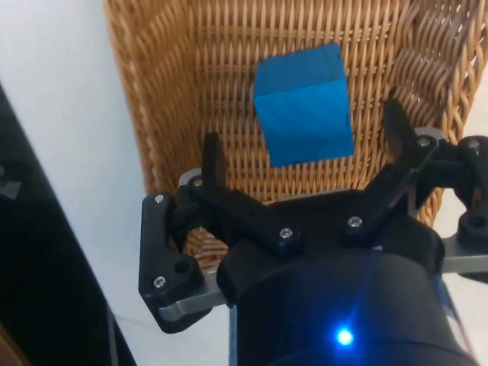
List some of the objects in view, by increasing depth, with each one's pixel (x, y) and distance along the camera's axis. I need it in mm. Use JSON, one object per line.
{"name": "blue cube", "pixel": [301, 102], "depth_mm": 247}
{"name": "brown wicker basket", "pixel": [187, 67], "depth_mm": 290}

